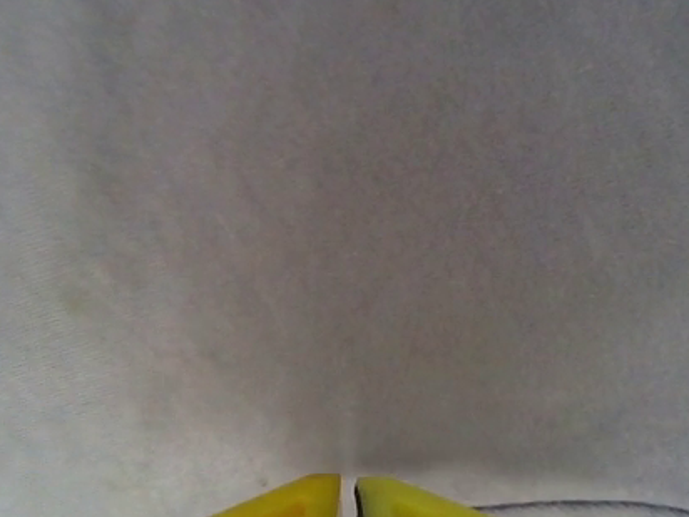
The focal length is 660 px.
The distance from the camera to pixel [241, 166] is 3.3 in.
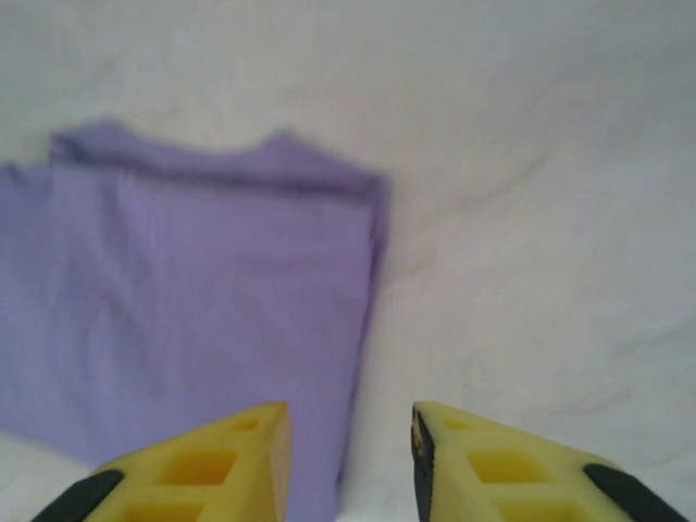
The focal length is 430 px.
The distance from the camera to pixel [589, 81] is 10.6 in.
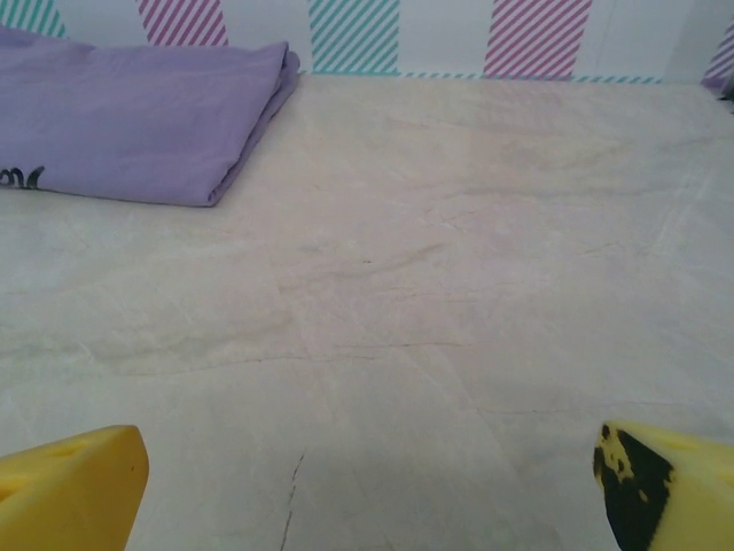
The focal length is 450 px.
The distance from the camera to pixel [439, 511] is 6.2 in.
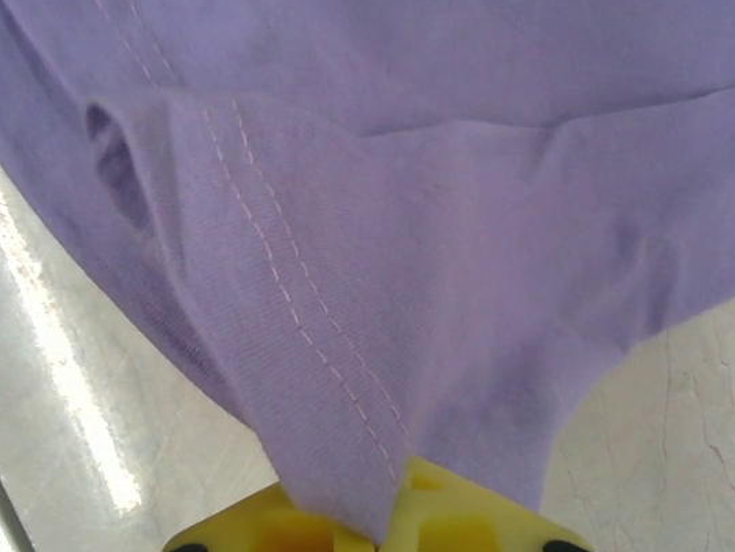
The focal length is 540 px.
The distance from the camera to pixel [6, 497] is 6.2 in.
